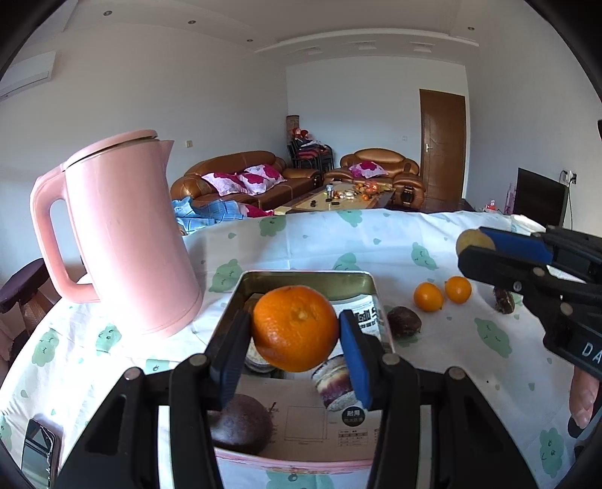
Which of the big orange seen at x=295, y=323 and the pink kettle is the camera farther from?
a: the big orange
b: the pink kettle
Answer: b
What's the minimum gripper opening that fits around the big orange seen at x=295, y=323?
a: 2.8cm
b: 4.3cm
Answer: b
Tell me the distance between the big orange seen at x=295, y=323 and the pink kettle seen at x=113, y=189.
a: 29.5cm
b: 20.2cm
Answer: b
